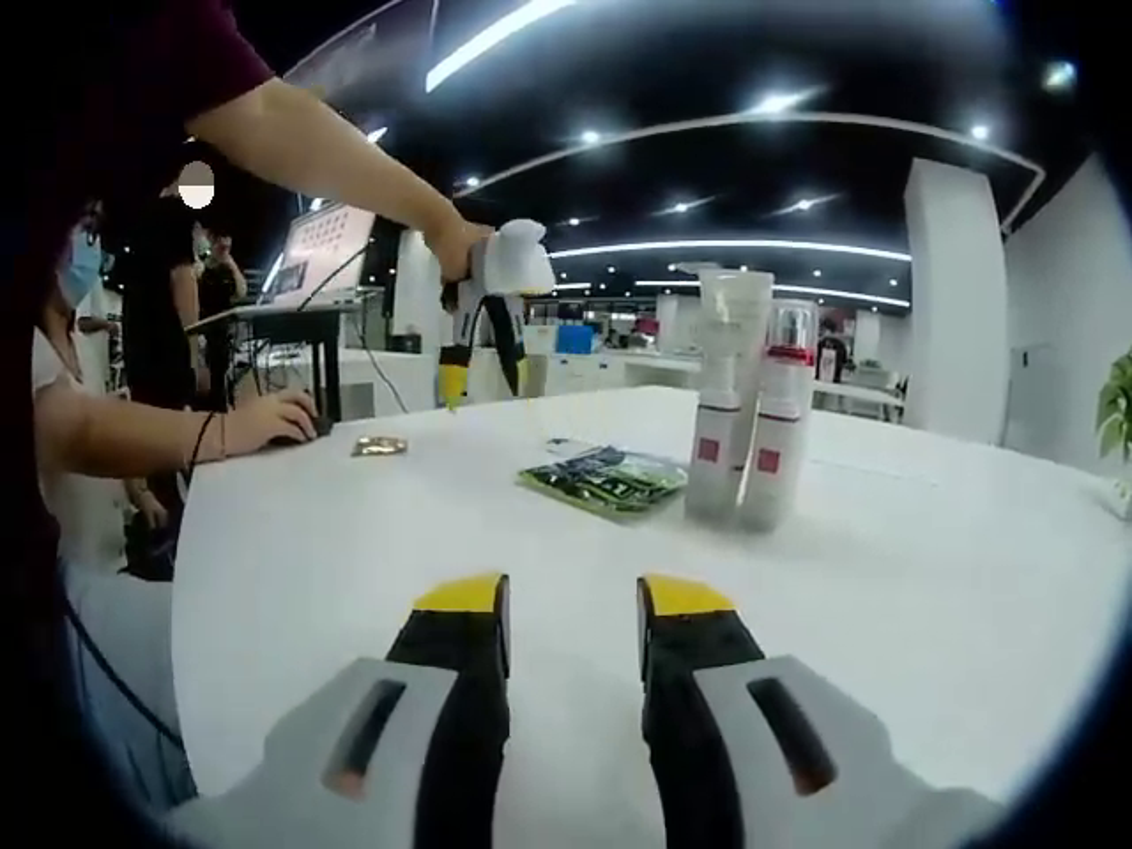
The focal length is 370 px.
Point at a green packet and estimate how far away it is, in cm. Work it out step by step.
Position in the image: (607, 481)
Edge pixels: (537, 467), (672, 495)
Size in pixels = sqrt((672 - 537)**2 + (495 - 467)**2) = 138 px
Actual size ~ 12.7 cm
Depth = focal length * actual size / size in pixels = 370 * 12.7 / 138 = 34.1 cm
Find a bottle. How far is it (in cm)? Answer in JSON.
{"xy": [775, 458], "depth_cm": 22.5}
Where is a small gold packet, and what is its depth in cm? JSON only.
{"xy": [372, 446], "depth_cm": 37.9}
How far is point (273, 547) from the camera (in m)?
0.167
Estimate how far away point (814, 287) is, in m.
4.382
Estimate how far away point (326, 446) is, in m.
0.368
